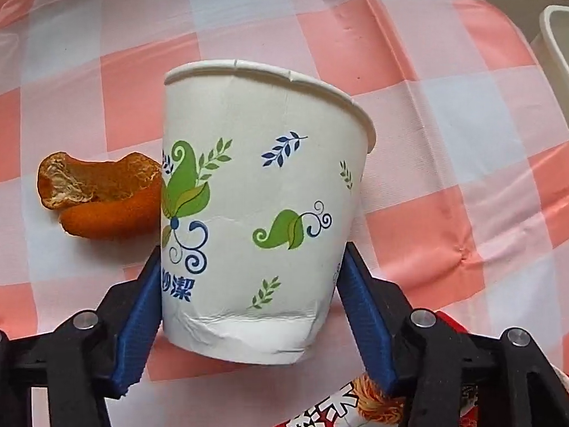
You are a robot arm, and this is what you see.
Relative to the orange peel, does the white paper cup belong to the foreground or the background of the shot?
A: the background
B: the foreground
B
Splitting the picture with one vertical line so the white paper cup and the orange peel land on different sides, which side gets the orange peel: right or left?
A: left
B: right
A
After the orange peel and the white paper cup trade places, the white paper cup ends up on which side of where it started in the image, right or left?
A: right
B: left
B
